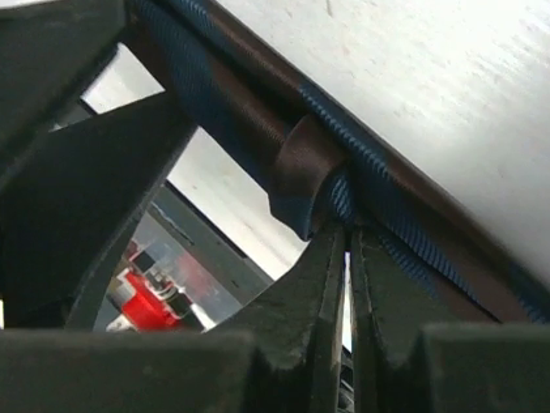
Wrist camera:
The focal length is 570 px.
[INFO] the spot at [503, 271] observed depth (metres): 0.120
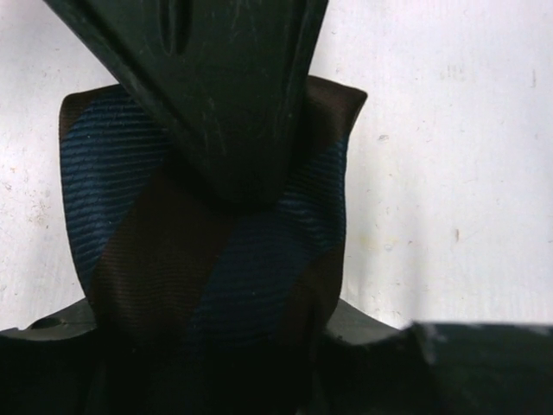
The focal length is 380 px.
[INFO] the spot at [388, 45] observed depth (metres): 0.205
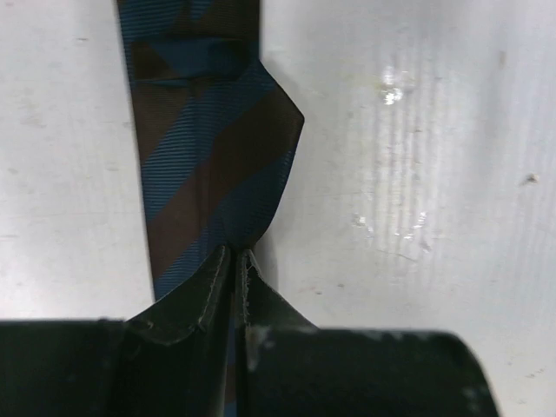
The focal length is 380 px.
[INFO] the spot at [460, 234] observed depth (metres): 0.170
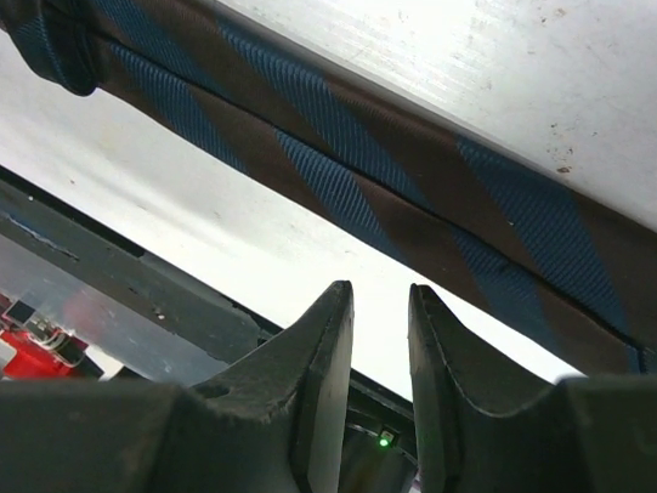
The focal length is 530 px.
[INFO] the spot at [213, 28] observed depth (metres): 0.125
